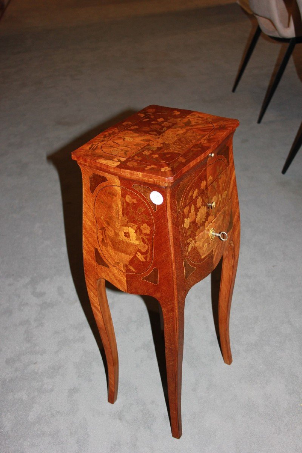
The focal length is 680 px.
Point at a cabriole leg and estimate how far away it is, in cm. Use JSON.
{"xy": [105, 331], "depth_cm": 176.3}
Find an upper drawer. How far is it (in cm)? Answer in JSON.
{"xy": [202, 206], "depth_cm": 153.4}
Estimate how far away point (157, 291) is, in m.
1.556
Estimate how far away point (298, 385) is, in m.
1.922
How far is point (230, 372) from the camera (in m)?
1.974
